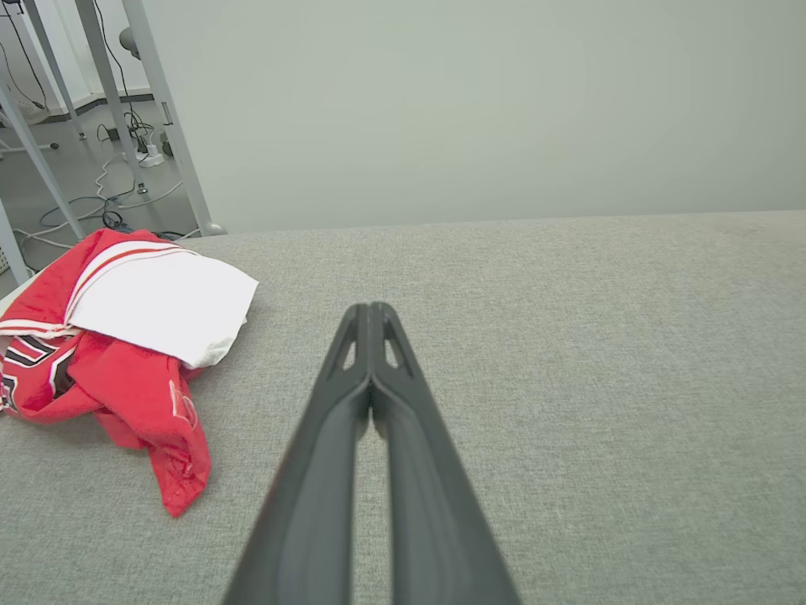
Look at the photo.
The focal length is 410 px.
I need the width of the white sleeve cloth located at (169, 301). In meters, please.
0.10 meters

